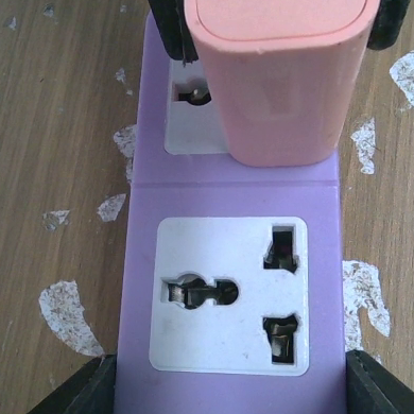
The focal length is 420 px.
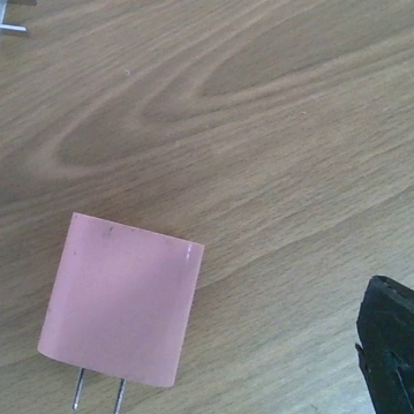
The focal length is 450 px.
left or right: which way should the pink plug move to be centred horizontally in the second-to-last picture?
left

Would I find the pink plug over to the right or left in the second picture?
left

